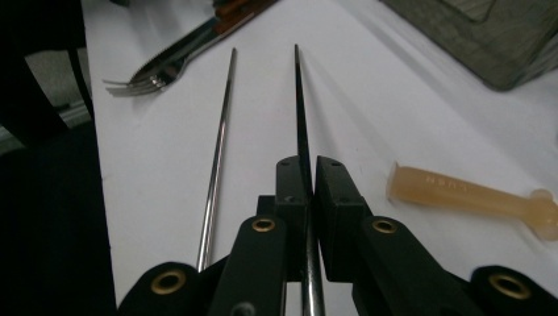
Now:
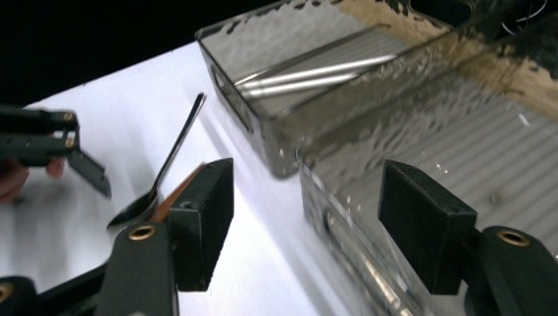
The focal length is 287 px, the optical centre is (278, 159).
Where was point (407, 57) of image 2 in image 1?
out of view
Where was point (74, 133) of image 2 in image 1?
out of view
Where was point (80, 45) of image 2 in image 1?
out of view
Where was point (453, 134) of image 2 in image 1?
out of view
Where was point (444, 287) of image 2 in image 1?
on the gripper
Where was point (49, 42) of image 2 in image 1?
out of view
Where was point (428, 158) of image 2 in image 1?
out of view
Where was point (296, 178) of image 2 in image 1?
out of view
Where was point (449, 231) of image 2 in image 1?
on the gripper
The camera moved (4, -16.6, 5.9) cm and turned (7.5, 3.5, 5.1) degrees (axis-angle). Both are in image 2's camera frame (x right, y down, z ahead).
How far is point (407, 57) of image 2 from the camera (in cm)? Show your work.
Same point in image 1: out of view, so can't triangulate
Depth by eye: about 22.0 cm
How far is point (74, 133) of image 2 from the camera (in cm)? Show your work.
Same point in image 1: out of view, so can't triangulate
Depth by eye: about 21.4 cm
